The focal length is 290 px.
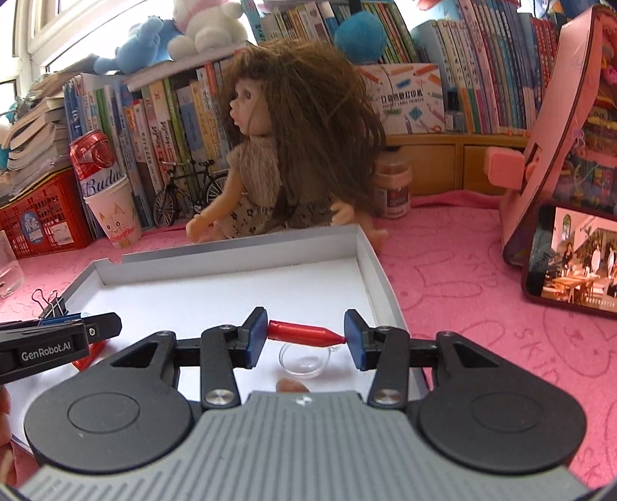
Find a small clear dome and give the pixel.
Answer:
(305, 360)

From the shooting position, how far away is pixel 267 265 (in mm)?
267

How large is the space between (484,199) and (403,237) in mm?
148

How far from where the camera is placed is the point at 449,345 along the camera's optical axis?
7.7 cm

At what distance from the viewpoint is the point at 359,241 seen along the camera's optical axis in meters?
0.25

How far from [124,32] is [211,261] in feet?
2.11

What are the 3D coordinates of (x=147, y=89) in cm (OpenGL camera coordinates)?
(-24.8, 24.6, -35.3)

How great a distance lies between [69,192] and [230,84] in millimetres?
365

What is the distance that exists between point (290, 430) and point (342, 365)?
0.414ft

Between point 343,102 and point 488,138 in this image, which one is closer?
point 343,102

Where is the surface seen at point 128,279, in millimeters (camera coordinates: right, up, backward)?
(-197, -38, -276)

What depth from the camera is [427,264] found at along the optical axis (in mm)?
244

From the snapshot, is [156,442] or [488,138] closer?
[156,442]

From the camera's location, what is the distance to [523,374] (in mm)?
53

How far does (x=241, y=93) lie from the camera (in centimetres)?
26.4

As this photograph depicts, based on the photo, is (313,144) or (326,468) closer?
(326,468)

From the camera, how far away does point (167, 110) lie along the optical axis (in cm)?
37.2

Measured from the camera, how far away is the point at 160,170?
41.6 centimetres

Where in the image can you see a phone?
(575, 258)
